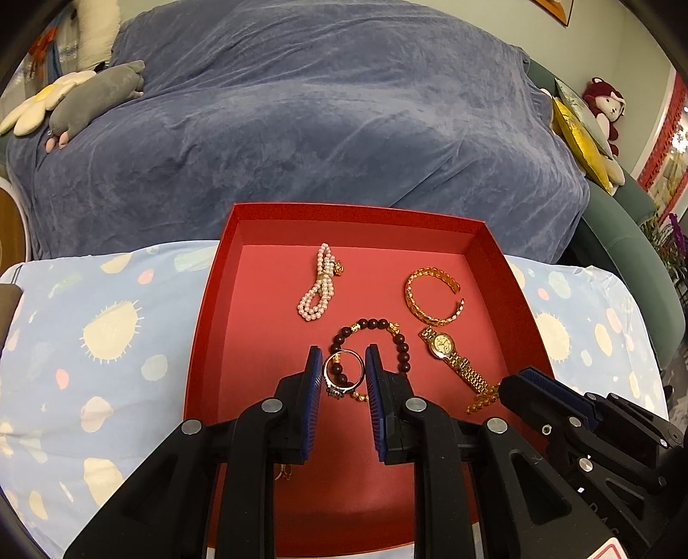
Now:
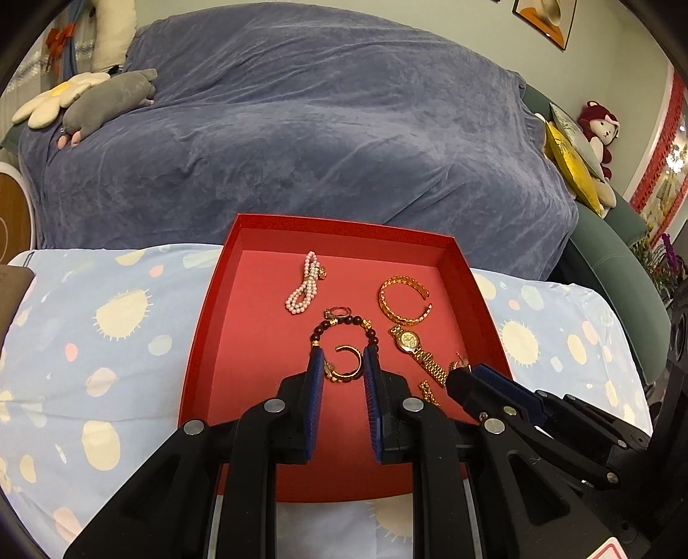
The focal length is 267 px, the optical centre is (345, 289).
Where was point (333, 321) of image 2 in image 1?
[355, 327]
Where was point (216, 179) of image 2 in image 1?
[211, 166]
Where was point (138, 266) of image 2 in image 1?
[125, 273]
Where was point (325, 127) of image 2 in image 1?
[326, 105]
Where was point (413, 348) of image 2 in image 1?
[448, 354]
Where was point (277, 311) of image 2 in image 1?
[288, 318]
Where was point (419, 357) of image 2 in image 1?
[454, 363]
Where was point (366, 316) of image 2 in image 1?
[392, 319]
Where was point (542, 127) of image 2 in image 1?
[549, 102]
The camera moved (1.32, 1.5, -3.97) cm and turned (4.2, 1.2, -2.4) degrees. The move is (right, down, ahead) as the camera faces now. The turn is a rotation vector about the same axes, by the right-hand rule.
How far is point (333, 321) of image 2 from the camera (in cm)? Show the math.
In image 1: (355, 327)
Lens distortion: small
Without the rotation = (355, 327) rotated by (-4.2, -1.2, 2.4) degrees = (347, 347)
Parallax in y = 347 - 321 = 26 px
Pixels from centre = 347 - 289 = 58 px
Depth = (focal length * move down - pixels from centre * move ahead) / parallax = (267 * 1.5 - 58 * (-3.97)) / 26 = (400.5 - (-230.26)) / 26 = 630.76 / 26 = 24.3 cm
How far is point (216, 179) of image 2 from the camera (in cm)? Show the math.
In image 1: (211, 166)
Lens distortion: too large to triangulate
Estimated depth: about 57.7 cm
